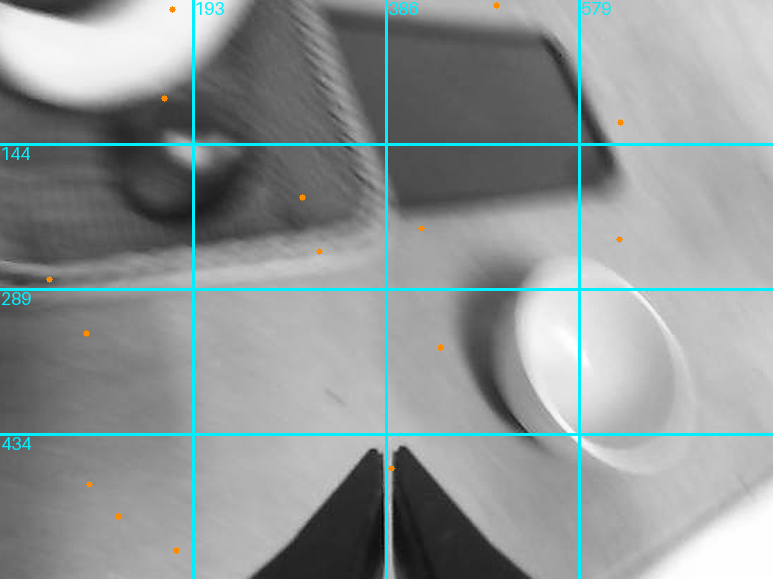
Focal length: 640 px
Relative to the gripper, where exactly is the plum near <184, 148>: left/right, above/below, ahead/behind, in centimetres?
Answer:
9.1 to the left, then 4.0 up, then 18.4 forward
